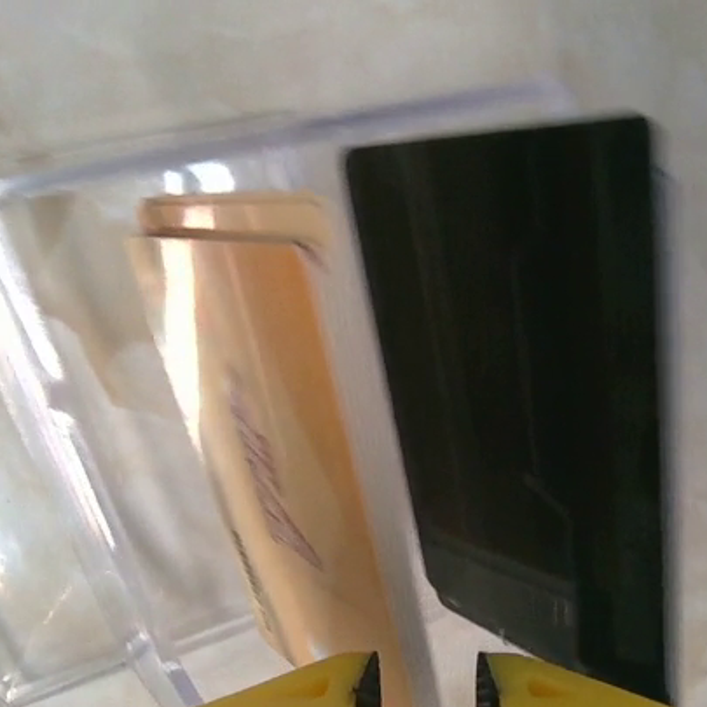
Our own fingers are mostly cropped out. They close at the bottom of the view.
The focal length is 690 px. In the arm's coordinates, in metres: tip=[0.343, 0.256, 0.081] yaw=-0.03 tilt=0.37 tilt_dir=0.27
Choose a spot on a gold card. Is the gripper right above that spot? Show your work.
Gold card: at (278, 507)
Going straight down, the gripper lands at: (419, 664)
Offset right in the image ≈ -0.015 m
Offset up in the image ≈ 0.017 m
Image right, in the arm's axes = (cos(yaw), sin(yaw)) = (cos(-0.03), sin(-0.03)) = (1.000, -0.030)
Image up, in the arm's axes = (-sin(yaw), cos(yaw)) = (0.030, 1.000)
Move = offset right × image right + offset up × image up = -0.015 × (1.000, -0.030) + 0.017 × (0.030, 1.000) = (-0.014, 0.017) m
Target = tip + move = (0.343, 0.256) + (-0.014, 0.017) = (0.329, 0.273) m
Distance to move = √((-0.014)² + 0.017²) = 0.022 m
Lined up (within 0.02 m)? 0.022 ≥ 0.02, so no
